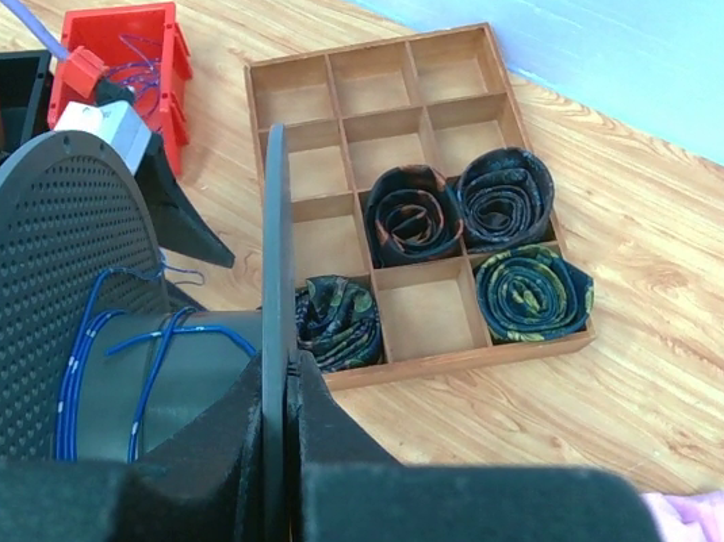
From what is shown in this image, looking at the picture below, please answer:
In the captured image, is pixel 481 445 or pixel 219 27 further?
pixel 219 27

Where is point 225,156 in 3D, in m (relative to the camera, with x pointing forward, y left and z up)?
(0.621, 0.148, 0.124)

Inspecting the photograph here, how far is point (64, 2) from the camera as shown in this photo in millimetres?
708

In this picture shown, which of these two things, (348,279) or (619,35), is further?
(619,35)

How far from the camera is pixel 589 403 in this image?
523 mm

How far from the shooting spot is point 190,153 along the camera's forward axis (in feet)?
2.043

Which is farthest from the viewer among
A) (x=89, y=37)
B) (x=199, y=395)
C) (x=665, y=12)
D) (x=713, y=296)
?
(x=89, y=37)

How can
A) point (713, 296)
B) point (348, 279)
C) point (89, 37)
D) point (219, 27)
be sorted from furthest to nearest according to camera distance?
point (219, 27)
point (89, 37)
point (713, 296)
point (348, 279)

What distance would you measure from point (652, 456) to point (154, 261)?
1.530ft

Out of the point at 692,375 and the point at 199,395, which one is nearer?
the point at 199,395

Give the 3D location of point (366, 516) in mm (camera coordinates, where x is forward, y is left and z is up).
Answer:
(31, 0, -13)

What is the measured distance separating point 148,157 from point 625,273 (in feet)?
1.451

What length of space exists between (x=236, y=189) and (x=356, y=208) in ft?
0.457

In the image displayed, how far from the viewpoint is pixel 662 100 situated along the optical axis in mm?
594

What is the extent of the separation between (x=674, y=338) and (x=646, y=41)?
27.0cm

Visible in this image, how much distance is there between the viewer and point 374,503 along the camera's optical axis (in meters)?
0.032

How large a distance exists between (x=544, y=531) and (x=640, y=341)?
56.9 cm

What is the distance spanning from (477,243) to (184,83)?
1.256 ft

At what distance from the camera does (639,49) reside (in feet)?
1.845

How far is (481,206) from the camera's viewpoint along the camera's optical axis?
0.558 meters

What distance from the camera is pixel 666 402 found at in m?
0.524

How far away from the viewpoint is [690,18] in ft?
1.691

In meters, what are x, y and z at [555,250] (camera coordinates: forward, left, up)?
(0.527, -0.168, 0.017)
